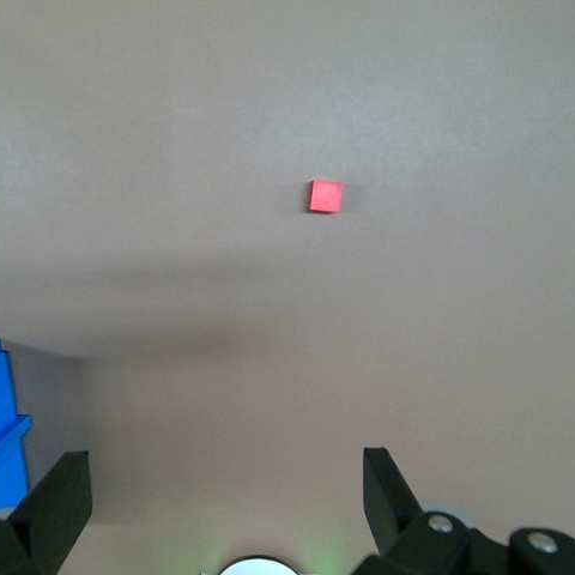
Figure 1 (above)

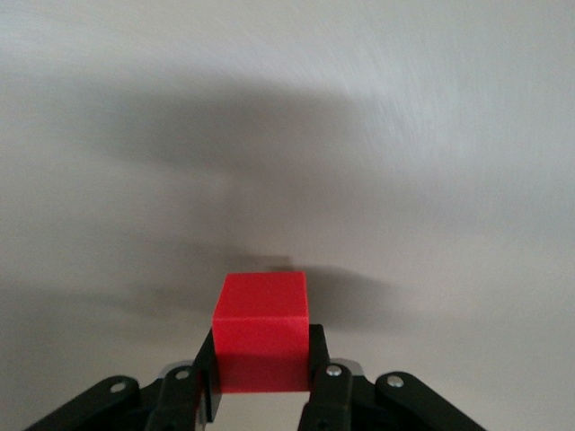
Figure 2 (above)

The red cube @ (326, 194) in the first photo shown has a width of 42 mm.
